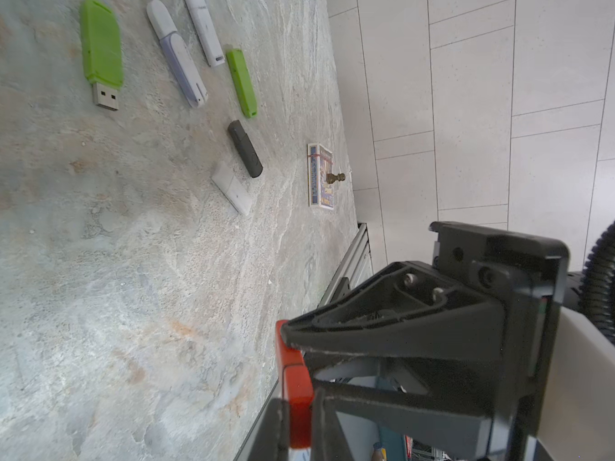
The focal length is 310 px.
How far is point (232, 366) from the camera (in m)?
0.273
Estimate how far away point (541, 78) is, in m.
0.516
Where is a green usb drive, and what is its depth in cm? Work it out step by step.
Location: (99, 28)
Opposite edges: (83, 55), (121, 52)
Span in pixels = √((121 − 83)² + (55 − 52)²) = 38 px
Physical span ≈ 2.1 cm
Depth = focal length × physical span ÷ span in pixels = 310 × 2.1 ÷ 38 = 17.1 cm
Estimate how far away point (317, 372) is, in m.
0.138
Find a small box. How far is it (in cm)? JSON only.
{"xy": [321, 191], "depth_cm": 43.0}
